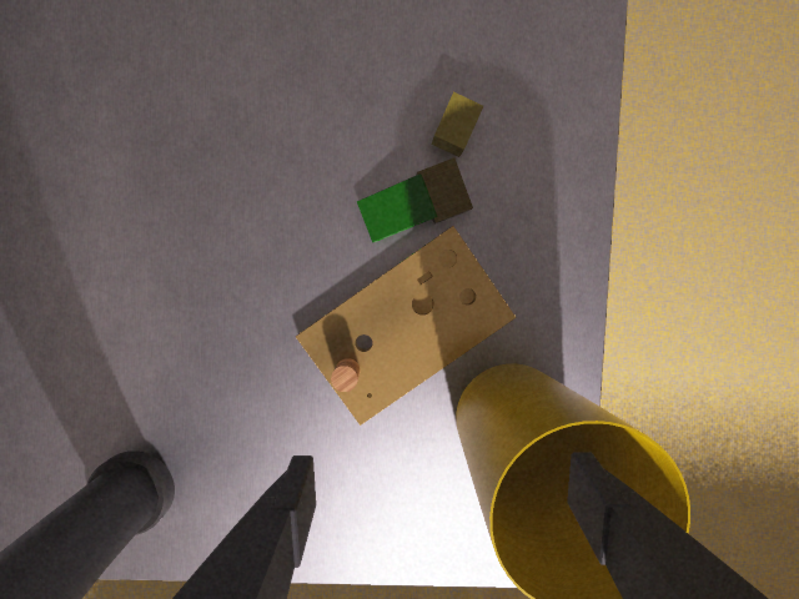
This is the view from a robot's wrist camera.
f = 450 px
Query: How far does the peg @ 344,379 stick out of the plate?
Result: approx. 3.7 cm
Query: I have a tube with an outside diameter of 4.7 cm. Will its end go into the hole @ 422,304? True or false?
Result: false
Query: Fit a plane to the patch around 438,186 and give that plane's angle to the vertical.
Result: approx. 90°
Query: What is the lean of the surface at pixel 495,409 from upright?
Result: approx. 2°
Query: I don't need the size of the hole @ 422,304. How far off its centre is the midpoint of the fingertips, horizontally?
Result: approx. 3.0 cm
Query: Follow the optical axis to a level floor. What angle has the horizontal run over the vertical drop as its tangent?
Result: approx. 4°
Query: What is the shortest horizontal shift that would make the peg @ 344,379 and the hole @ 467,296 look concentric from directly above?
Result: approx. 15.3 cm
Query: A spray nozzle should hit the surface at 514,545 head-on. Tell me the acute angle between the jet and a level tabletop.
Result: approx. 1°
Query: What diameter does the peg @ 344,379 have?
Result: approx. 2.7 cm
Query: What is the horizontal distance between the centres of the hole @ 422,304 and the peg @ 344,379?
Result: approx. 10.9 cm
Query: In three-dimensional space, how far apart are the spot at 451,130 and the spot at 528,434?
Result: approx. 30.5 cm
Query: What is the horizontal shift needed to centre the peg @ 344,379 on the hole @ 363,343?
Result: approx. 3.5 cm
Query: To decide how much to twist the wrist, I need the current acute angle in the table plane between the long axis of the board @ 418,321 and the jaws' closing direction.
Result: approx. 34°
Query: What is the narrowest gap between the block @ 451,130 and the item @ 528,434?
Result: approx. 23.4 cm
